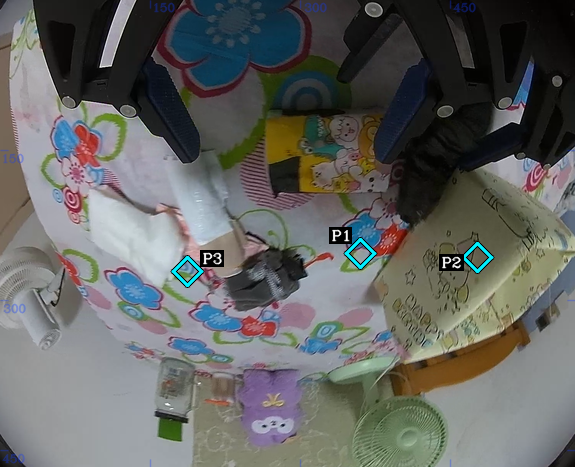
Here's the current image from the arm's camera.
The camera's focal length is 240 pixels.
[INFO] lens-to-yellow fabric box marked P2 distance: 4.4 inches
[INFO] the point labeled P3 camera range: 8.4 inches
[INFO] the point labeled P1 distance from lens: 8.3 inches
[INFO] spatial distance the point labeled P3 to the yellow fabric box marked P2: 9.3 inches
